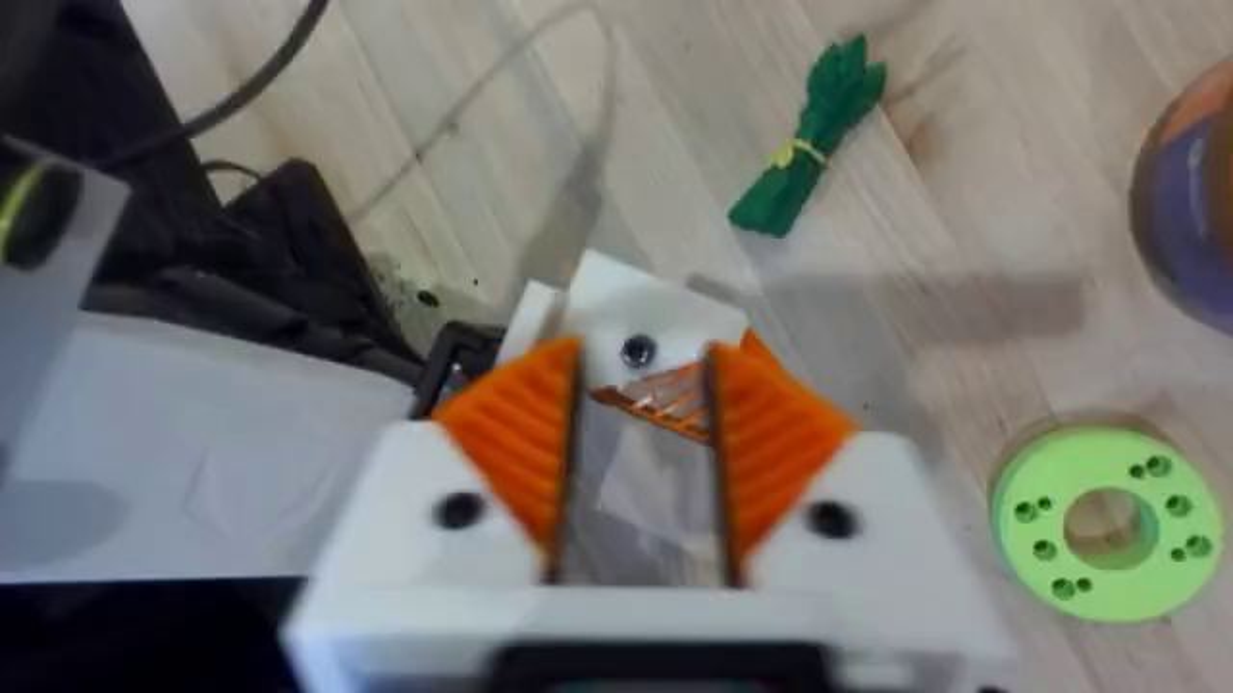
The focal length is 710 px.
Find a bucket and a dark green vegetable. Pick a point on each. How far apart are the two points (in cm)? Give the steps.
Bucket: at (1205, 193), depth ≈ 24.9 cm
Dark green vegetable: at (806, 135), depth ≈ 33.5 cm
Offset across the image ≈ 12.8 cm
Depth offset = 33.5 - 24.9 = 8.6 cm
Total distance = sqrt(offset across the image^2 + depth offset^2) = sqrt(12.8^2 + 8.6^2) = 15.4 cm
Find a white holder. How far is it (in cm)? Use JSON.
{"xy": [627, 308], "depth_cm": 20.8}
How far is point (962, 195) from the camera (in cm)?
33.9
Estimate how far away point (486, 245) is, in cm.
40.0
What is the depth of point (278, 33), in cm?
42.5
